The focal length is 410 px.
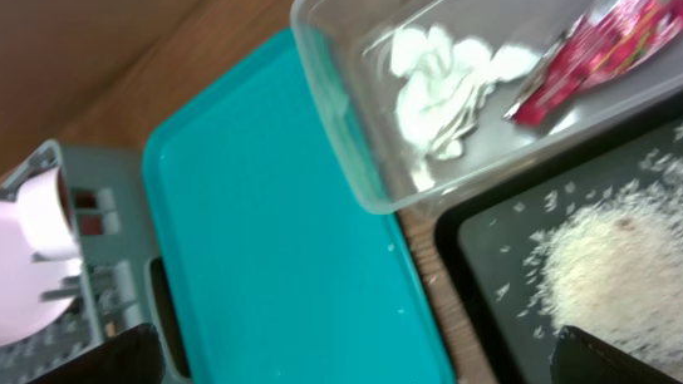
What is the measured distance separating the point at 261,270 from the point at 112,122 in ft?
1.155

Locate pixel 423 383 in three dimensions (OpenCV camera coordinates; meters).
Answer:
(0.072, 0.168, 0.351)

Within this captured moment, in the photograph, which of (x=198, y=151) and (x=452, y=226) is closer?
(x=452, y=226)

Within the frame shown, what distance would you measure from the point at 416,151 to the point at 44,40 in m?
0.478

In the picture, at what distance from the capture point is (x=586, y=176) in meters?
0.298

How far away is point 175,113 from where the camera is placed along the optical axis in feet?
1.680

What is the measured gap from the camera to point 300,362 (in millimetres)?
417

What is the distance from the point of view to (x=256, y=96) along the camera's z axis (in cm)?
46.6

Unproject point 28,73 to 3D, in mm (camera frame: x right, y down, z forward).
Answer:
(-409, -155, 545)

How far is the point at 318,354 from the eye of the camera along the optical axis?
407 millimetres

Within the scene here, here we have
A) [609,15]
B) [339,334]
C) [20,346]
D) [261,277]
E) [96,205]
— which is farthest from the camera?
[20,346]

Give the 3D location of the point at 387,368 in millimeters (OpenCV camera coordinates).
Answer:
(42, 162, 370)

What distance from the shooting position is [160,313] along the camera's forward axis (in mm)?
486

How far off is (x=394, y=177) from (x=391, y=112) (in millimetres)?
61

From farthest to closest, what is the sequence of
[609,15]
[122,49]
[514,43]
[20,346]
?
[20,346] > [122,49] > [514,43] > [609,15]

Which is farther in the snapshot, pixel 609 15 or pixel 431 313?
pixel 431 313

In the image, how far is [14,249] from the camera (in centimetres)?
54.5

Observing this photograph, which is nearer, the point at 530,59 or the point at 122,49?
the point at 530,59

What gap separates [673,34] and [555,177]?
11.7cm

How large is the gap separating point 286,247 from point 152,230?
0.678ft

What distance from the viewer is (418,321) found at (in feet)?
1.170

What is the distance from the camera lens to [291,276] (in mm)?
429

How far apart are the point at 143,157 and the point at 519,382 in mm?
496
